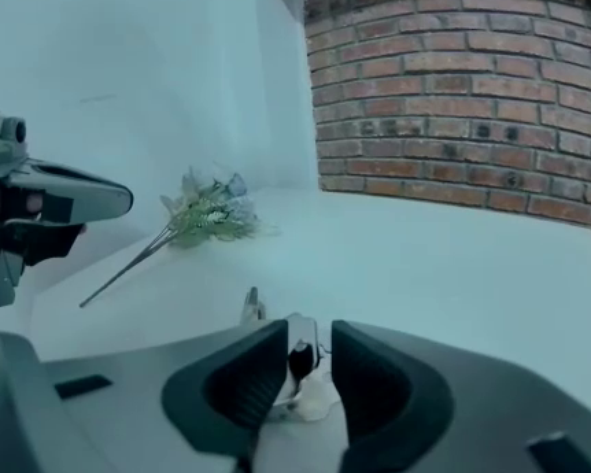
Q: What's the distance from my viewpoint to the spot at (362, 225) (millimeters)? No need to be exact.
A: 319
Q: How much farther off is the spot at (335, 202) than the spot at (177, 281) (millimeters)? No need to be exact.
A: 185
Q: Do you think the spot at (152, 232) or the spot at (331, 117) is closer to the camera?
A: spot at (152, 232)
